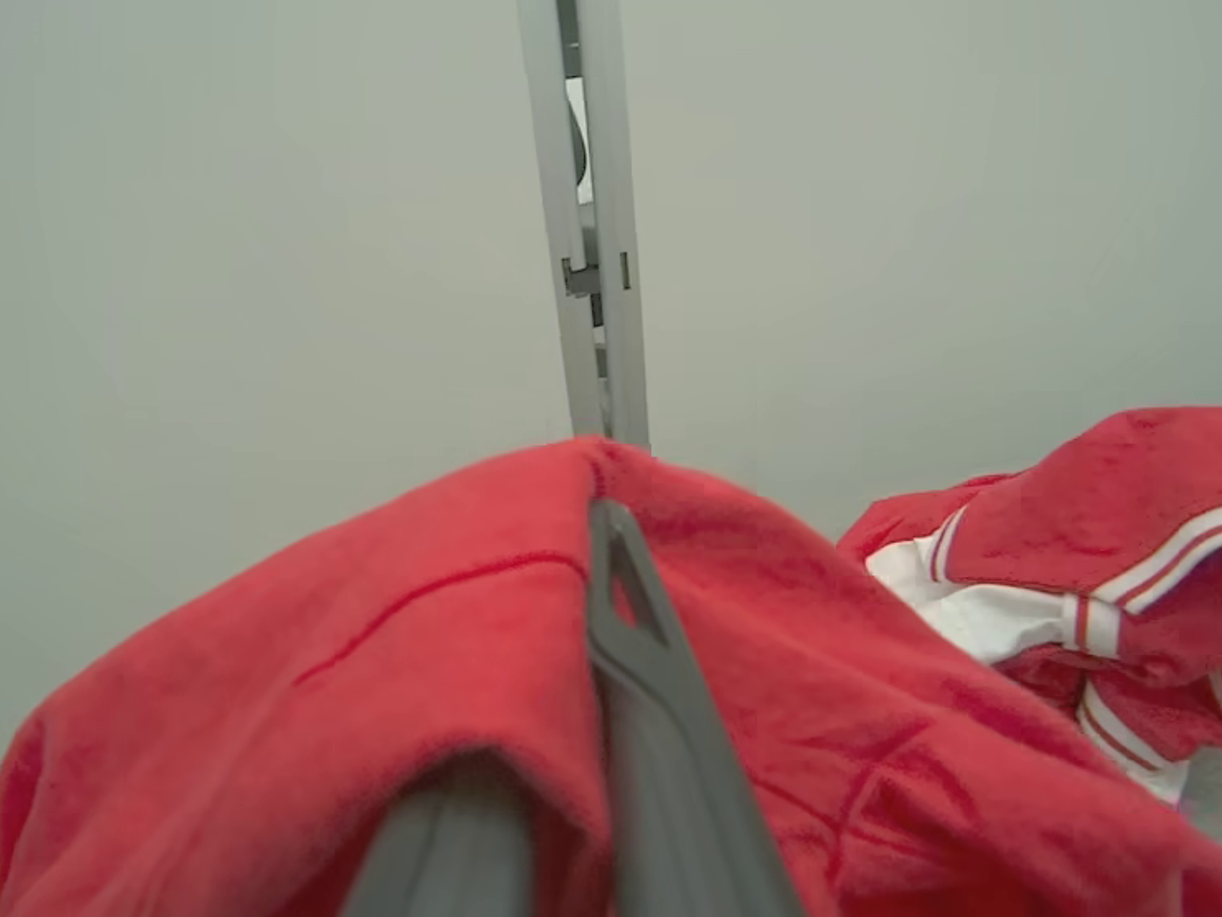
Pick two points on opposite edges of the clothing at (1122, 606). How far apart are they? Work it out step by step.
True size ≈ 11.9 cm
Opposite edges: (1065, 446), (1184, 775)
Size in pixels = sqrt((1184 - 1065)^2 + (775 - 446)^2) = 350 px
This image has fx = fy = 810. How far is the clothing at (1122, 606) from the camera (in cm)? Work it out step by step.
Distance from the camera = focal length * true size / size in pixels = 810 * 11.9 / 350 = 27.5 cm
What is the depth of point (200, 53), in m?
0.63
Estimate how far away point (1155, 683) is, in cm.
26.7
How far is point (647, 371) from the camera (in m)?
0.78
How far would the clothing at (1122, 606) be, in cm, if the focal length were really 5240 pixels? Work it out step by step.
Distance from the camera = focal length * true size / size in pixels = 5240 * 11.9 / 350 = 178.2 cm
